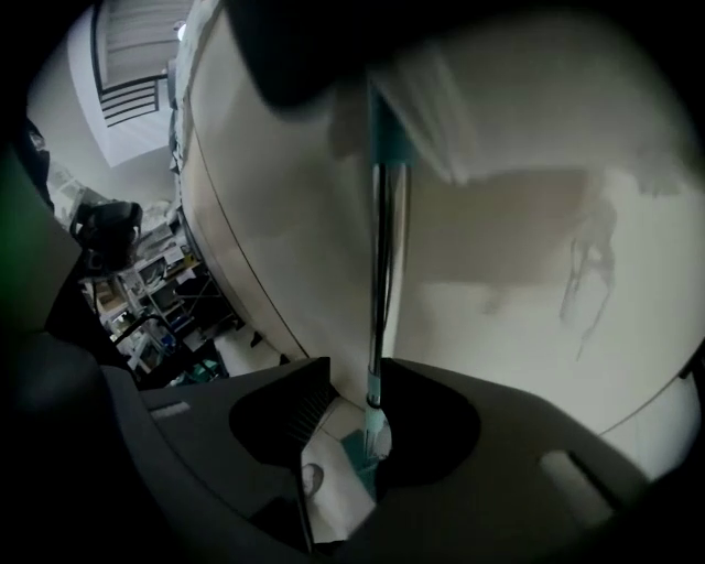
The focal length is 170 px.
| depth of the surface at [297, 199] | 189mm |
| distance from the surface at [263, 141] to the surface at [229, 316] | 2256mm |
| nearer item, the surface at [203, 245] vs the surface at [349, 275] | the surface at [349, 275] |
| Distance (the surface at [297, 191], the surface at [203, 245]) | 1654mm |
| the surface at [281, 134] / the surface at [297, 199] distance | 81mm |
